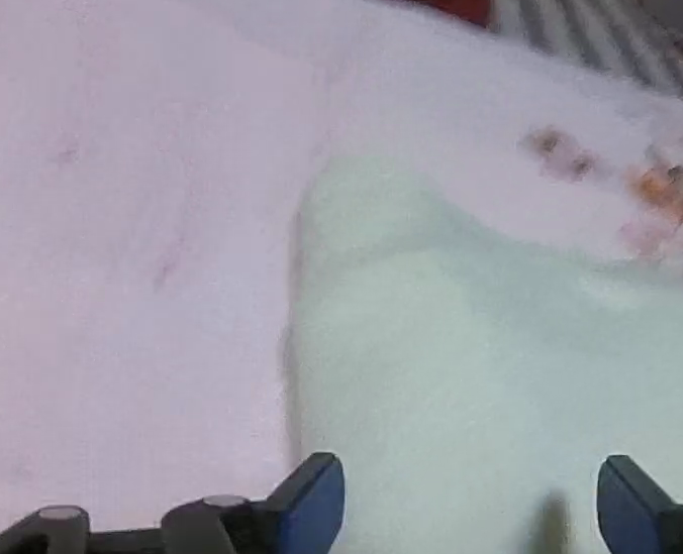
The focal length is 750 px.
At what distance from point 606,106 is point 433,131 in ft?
0.49

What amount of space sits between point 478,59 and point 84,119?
0.826 ft

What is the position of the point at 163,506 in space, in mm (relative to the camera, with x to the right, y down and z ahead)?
(-49, 60, 191)

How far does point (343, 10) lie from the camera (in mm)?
444

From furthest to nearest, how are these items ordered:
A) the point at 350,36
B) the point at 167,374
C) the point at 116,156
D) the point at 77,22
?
the point at 350,36
the point at 77,22
the point at 116,156
the point at 167,374

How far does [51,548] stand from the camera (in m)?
0.09

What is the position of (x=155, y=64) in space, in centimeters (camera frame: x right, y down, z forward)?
(-9.2, -10.1, 34.4)

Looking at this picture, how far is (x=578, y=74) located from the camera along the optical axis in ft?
1.56

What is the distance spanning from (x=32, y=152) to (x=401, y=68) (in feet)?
0.70

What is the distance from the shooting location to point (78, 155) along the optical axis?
0.28 m

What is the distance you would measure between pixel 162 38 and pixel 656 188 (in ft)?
0.91

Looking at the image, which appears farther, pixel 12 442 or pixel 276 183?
pixel 276 183

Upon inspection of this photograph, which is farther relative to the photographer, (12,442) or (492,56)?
(492,56)

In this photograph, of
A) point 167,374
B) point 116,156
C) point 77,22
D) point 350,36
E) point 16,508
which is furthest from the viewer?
point 350,36

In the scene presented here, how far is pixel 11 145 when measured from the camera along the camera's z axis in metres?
0.28

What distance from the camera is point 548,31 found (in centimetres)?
132.3

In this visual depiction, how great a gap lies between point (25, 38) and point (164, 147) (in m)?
0.11

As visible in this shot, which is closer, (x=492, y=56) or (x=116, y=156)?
(x=116, y=156)

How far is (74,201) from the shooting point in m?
0.26

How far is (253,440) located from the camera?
0.21 m

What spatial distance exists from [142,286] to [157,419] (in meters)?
0.05

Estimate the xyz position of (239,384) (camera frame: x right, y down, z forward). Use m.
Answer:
(-0.032, 0.033, 0.228)

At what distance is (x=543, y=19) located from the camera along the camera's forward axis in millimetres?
1364
